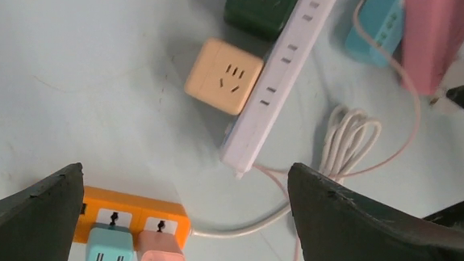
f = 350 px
<question>Edge to edge, how wide is the cream cube socket at [225, 70]?</question>
<answer>2.2 in.</answer>
<question>Estimate the distance that separates the pink power strip at [446, 1] and the plug at [159, 250].</question>
<answer>15.5 in.</answer>
